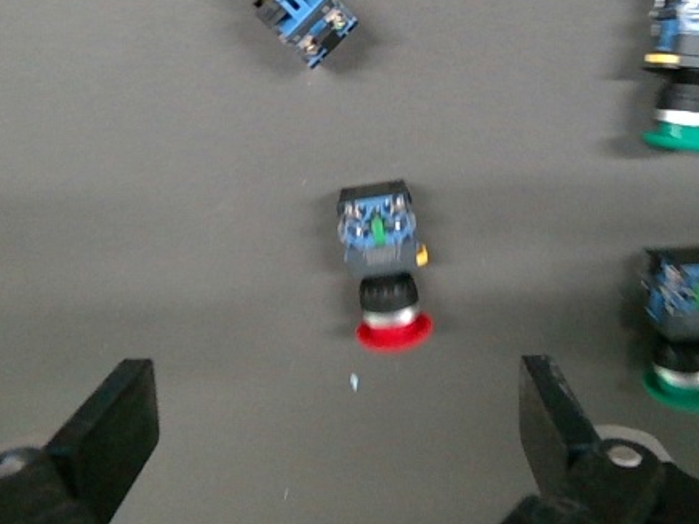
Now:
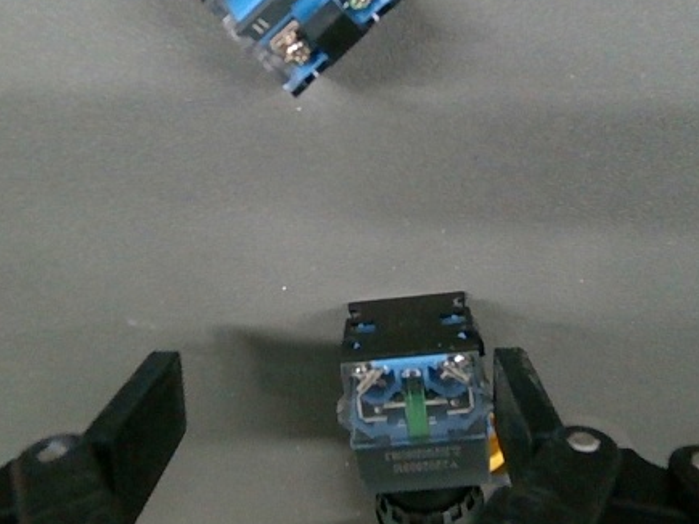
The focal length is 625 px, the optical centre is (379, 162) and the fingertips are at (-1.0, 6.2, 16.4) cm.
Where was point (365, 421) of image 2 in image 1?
[351, 237]
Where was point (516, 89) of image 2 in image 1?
[418, 67]
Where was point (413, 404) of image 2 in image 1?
[376, 224]
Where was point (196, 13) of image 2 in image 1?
[266, 34]
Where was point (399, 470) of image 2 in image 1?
[370, 263]
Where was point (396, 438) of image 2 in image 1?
[367, 245]
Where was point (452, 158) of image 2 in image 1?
[390, 105]
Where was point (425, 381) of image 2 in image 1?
[381, 214]
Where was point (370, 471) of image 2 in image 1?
[355, 264]
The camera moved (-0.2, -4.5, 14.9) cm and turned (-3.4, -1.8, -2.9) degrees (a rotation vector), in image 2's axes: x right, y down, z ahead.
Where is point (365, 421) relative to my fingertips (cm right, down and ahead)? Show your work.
Match in image 1: (351, 237)
Lens distortion: small
Corrected for the turn = (351, 237) rotated by (3.4, 1.8, 2.9) degrees = (368, 199)
Shift in y = 199 - 421 = -222 px
Pixels from centre = 199 - 162 = 37 px
Depth = (focal length × move down - pixels from centre × move ahead) / shift = (625 × (-4.5) - 37 × 14.9) / (-222) = (-2812.5 - 551.3) / (-222) = -3363.8 / (-222) = 15.2 cm
Right of the camera = (x - centre x) × depth / focal length = (365 - 379) × 15.2 / 625 = -0.3 cm
Down from the camera = (y - centre y) × depth / focal length = (421 - 162) × 15.2 / 625 = 6.3 cm
From the fingertips = (right, down, depth) - fingertips = (-0.3, 6.3, 15.2) - (-1.0, 6.2, 16.4) = (0.7, 0.1, -1.2) cm
If I closed now, would that point be between the fingertips? yes
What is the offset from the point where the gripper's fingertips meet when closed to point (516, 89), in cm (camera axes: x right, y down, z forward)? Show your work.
Match in image 1: (418, 67)
Lens distortion: small
Corrected for the turn = (418, 67) rotated by (3.4, 1.8, 2.9) degrees = (444, 31)
Shift in x = 444 - 516 = -72 px
Pixels from centre = 444 - 379 = 65 px
Depth = (focal length × move right - pixels from centre × move ahead) / shift = (625 × (-0.2) - 65 × 14.9) / (-72) = (-125 - 968.5) / (-72) = -1093.5 / (-72) = 15.2 cm
Right of the camera = (x - centre x) × depth / focal length = (516 - 379) × 15.2 / 625 = 3.3 cm
Down from the camera = (y - centre y) × depth / focal length = (89 - 162) × 15.2 / 625 = -1.8 cm
From the fingertips = (right, down, depth) - fingertips = (3.3, -1.8, 15.2) - (-1.0, 6.2, 16.4) = (4.3, -8.0, -1.2) cm
If I closed now, would that point be between the fingertips? no
